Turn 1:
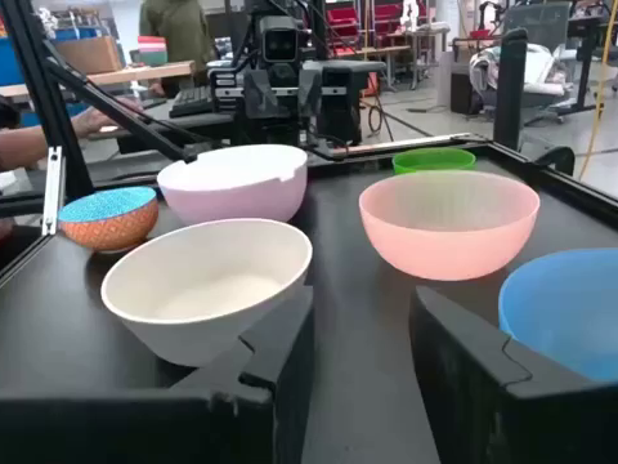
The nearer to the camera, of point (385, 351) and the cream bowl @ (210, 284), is point (385, 351).
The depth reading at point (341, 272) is 471 mm.
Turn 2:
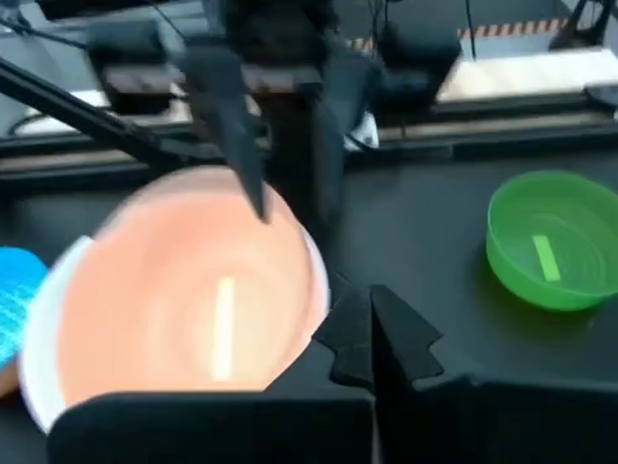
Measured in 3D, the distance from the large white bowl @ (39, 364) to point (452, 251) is 316 mm.
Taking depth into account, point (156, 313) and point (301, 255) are 125 mm apart.
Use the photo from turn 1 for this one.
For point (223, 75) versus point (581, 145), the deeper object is point (581, 145).
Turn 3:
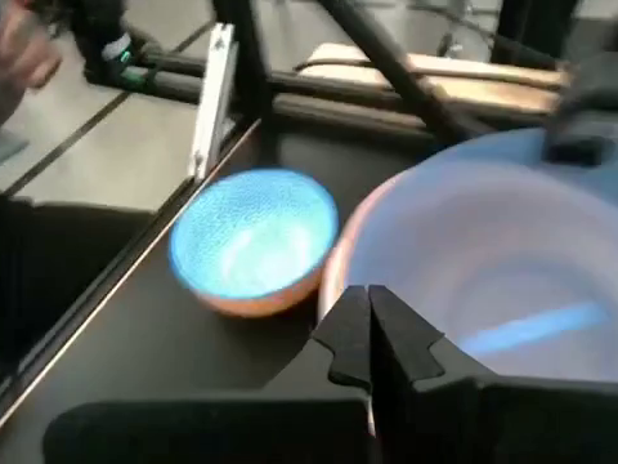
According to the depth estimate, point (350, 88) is 462 mm from the camera.
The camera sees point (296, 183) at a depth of 333 mm.
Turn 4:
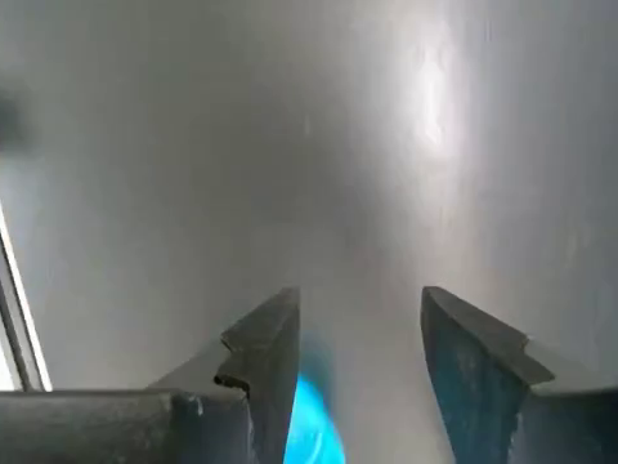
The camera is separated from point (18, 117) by 245 mm.
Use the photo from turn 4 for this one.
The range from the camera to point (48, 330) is 263 mm.
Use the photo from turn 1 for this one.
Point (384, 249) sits 421 mm from the camera.
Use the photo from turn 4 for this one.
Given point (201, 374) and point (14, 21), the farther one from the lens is point (14, 21).
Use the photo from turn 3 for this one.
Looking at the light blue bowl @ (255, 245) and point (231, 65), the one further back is point (231, 65).
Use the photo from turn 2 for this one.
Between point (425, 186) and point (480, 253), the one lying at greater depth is point (425, 186).
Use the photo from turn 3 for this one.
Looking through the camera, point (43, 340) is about 331 mm away.
